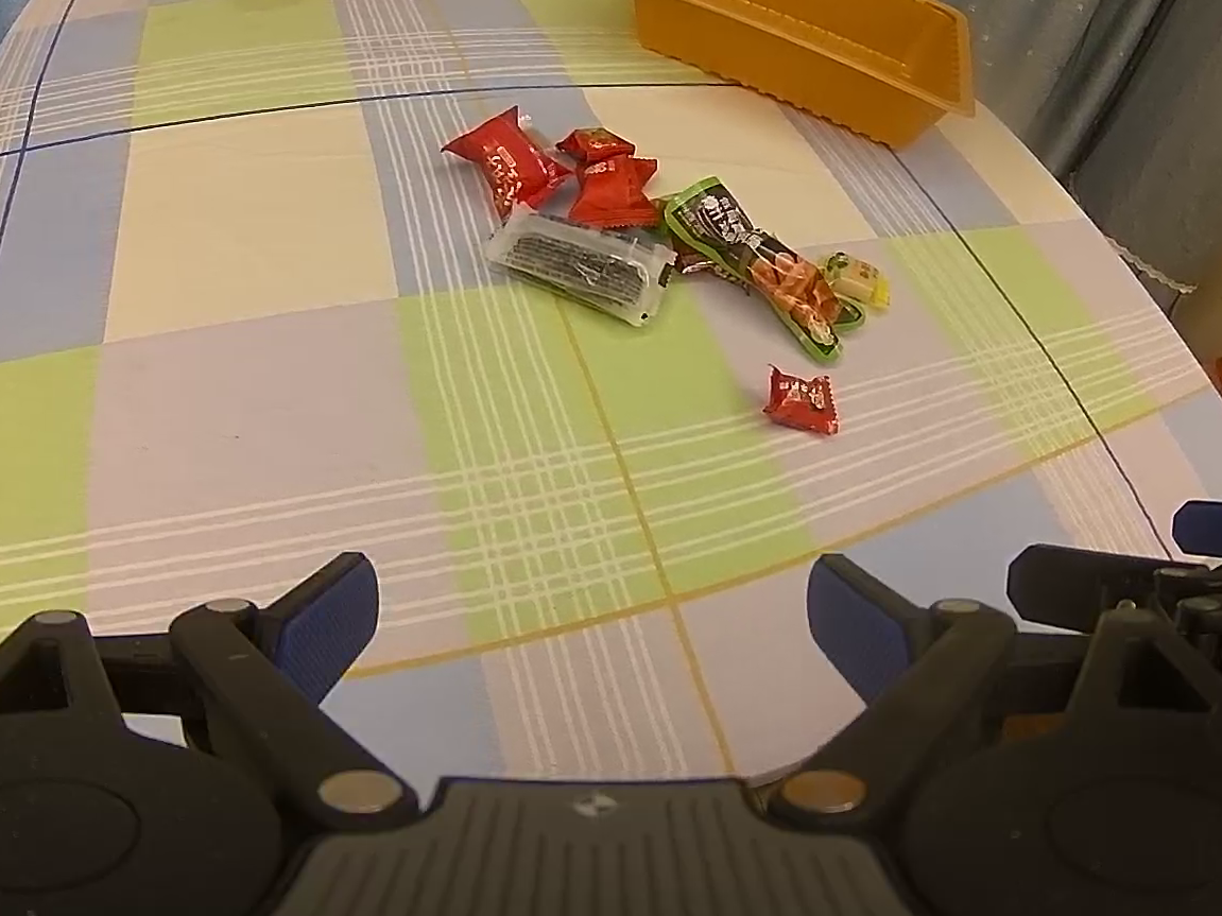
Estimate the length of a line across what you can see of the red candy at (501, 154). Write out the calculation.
True size ≈ 5.5 cm
Opposite edges: (478, 126), (541, 201)
Size in the image = √((541 − 478)² + (201 − 126)²) = 98 px
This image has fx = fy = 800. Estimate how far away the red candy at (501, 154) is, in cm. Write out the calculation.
Depth = focal length × true size / size in the image = 800 × 5.5 / 98 = 44.9 cm
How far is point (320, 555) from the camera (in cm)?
28.6
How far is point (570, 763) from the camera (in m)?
0.255
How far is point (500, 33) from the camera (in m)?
0.548
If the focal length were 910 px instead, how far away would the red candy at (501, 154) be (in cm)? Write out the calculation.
Depth = focal length × true size / size in the image = 910 × 5.5 / 98 = 51.1 cm
